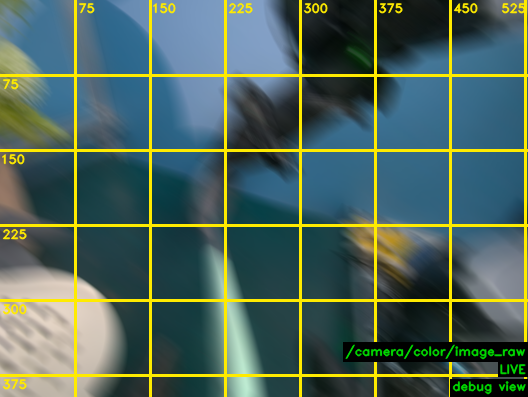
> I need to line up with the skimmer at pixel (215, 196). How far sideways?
left 0.030 meters
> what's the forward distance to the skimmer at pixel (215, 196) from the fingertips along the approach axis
0.204 meters
